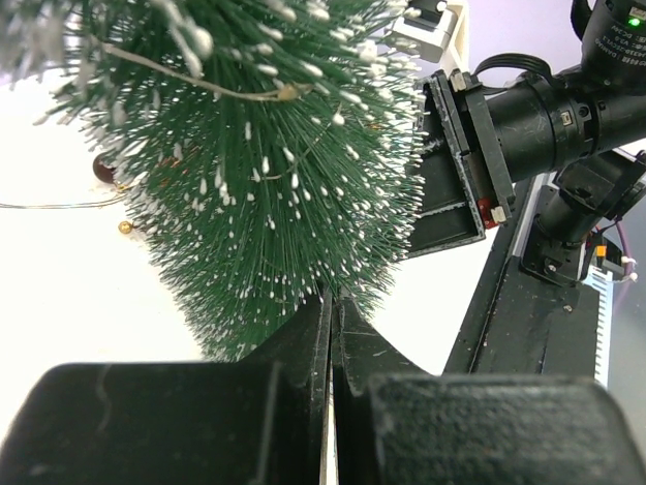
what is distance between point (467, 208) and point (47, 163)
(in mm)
Somewhere around 496 mm.
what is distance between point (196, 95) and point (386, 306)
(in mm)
Somewhere around 380 mm.
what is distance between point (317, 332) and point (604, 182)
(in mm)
Somewhere around 478 mm.
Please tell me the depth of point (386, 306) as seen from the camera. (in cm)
I'd say 43.7 cm.
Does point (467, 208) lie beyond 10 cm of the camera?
Yes.
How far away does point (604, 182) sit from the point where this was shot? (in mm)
The depth is 444 mm.
